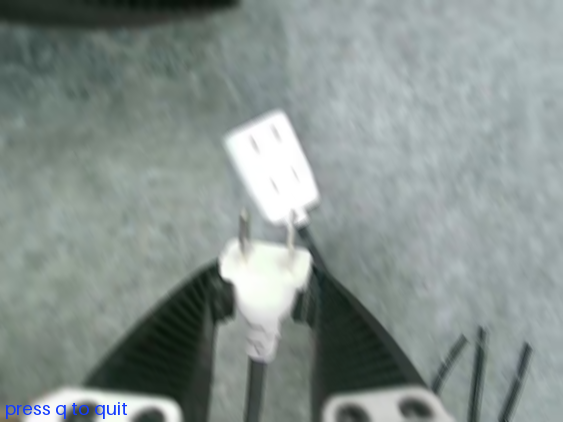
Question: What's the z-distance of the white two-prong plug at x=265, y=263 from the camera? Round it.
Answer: ~12 cm.

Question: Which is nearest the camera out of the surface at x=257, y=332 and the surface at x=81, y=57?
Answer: The surface at x=257, y=332.

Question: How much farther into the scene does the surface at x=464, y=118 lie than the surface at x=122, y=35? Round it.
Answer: ~6 cm.

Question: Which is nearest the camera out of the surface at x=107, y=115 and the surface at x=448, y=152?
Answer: The surface at x=107, y=115.

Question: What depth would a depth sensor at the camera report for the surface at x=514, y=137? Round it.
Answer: ~26 cm.

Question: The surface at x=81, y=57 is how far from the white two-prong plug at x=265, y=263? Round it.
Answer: ~14 cm.

